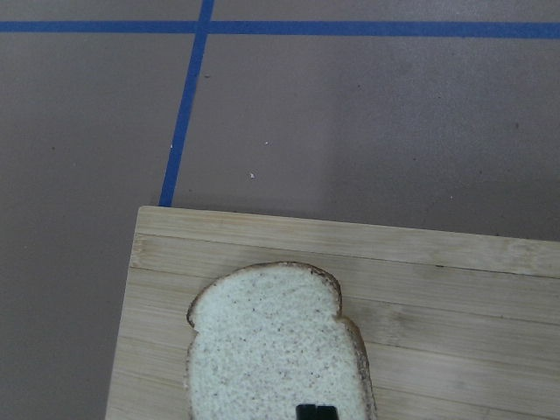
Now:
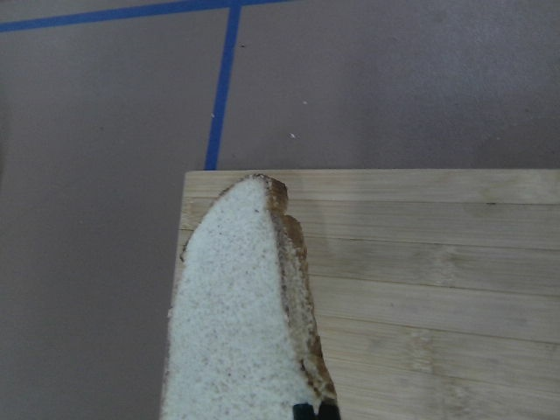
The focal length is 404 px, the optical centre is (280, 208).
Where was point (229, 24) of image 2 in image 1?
[194, 51]
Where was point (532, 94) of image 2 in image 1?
[486, 156]
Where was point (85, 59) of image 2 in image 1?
[40, 72]
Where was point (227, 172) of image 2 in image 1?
[184, 211]
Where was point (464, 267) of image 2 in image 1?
[410, 327]
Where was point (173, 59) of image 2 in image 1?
[134, 82]
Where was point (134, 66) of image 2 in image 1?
[92, 85]
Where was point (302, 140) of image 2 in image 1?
[261, 181]
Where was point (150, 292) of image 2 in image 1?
[98, 326]
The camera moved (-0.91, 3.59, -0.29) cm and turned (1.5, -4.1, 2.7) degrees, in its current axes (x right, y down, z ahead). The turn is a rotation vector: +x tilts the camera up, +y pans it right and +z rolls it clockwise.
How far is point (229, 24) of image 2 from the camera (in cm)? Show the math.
Same point in image 1: (194, 51)
Lens distortion: small
Corrected for the turn = (194, 51) rotated by (-1.5, 4.1, -2.7) degrees = (218, 68)
Parallax in y = 68 − 24 = 44 px
Pixels from centre = 68 − 208 = -140 px
Depth = (focal length × move down − pixels from centre × move ahead) ÷ parallax = (404 × 3.59 − (-140) × (-0.29)) ÷ 44 = (1450.36 − 40.6) ÷ 44 = 1409.76 ÷ 44 = 32.0 cm
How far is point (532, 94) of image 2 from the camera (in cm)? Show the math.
Same point in image 1: (486, 156)
Lens distortion: small
Corrected for the turn = (486, 156) rotated by (-1.5, 4.1, -2.7) degrees = (520, 154)
Parallax in y = 154 − 94 = 60 px
Pixels from centre = 154 − 208 = -54 px
Depth = (focal length × move down − pixels from centre × move ahead) ÷ parallax = (404 × 3.59 − (-54) × (-0.29)) ÷ 60 = (1450.36 − 15.66) ÷ 60 = 1434.7 ÷ 60 = 23.9 cm
